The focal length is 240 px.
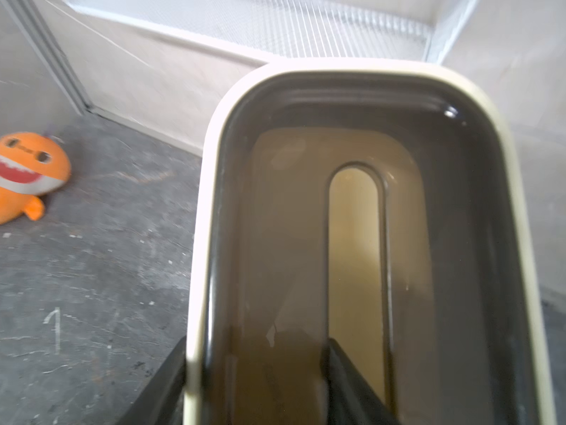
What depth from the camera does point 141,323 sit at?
360 millimetres

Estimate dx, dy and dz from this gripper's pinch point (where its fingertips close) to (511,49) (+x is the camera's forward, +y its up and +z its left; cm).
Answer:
(16.2, 20.0, -23.1)

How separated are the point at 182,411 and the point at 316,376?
0.049 metres

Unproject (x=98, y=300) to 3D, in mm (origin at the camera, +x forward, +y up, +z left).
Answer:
(370, -138, 309)

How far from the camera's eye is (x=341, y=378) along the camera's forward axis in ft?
0.257

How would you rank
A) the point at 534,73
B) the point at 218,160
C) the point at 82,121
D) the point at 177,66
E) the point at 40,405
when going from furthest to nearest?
the point at 82,121
the point at 177,66
the point at 40,405
the point at 534,73
the point at 218,160

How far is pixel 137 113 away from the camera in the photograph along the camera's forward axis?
1.902 ft

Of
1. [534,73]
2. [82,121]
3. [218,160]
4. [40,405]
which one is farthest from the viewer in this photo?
[82,121]

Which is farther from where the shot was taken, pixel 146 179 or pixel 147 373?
pixel 146 179

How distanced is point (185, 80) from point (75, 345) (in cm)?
45.8

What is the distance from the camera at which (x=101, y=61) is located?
19.52 inches

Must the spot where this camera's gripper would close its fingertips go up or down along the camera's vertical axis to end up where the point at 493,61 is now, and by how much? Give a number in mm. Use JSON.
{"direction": "up", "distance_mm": 196}

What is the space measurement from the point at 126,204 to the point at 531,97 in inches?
24.59

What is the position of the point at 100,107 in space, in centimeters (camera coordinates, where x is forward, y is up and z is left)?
(62.6, 27.6, 51.7)

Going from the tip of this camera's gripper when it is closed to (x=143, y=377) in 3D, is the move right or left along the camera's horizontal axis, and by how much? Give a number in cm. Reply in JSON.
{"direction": "left", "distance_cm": 19.3}

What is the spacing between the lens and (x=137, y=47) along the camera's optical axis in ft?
1.409

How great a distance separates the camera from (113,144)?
54.9 cm

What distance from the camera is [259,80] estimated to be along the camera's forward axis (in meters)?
0.089

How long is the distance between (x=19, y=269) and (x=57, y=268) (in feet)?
0.221

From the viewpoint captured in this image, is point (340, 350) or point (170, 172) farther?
point (170, 172)

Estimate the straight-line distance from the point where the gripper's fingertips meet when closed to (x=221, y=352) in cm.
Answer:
1.8

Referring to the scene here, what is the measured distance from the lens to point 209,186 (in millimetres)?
85

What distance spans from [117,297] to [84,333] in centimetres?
6.3

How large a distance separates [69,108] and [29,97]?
0.295 feet

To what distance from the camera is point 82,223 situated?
1.435ft

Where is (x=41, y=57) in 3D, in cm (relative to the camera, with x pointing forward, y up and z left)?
(51.3, 34.4, 57.5)

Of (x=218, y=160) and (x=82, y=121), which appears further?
(x=82, y=121)
